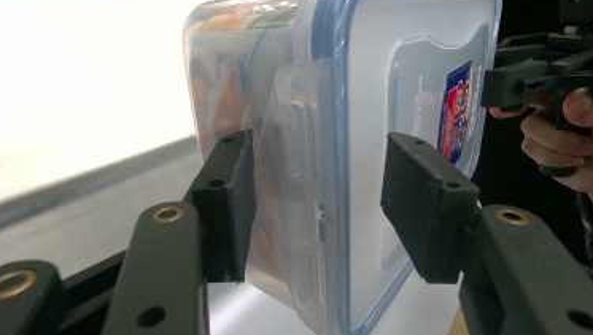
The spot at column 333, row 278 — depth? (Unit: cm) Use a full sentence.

The spot at column 333, row 278 lies at roughly 12.5 cm from the camera.

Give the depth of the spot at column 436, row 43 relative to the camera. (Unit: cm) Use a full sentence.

Measured from the camera, the spot at column 436, row 43 is 17.1 cm away.

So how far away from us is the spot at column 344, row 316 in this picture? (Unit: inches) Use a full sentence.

The spot at column 344, row 316 appears at a camera distance of 5.3 in.

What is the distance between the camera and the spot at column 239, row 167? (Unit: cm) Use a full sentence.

The spot at column 239, row 167 is at a depth of 9.1 cm.

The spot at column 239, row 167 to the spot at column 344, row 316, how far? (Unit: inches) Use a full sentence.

Measured in 3D, the distance from the spot at column 239, row 167 to the spot at column 344, row 316 is 3.2 in.

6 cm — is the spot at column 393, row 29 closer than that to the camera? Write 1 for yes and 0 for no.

0

